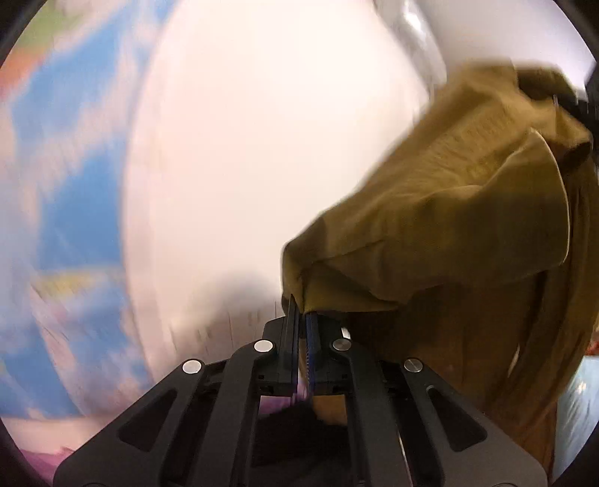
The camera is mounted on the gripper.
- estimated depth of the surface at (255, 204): 10.9 inches
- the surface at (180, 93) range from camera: 7.2 inches
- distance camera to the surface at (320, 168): 14.0 inches
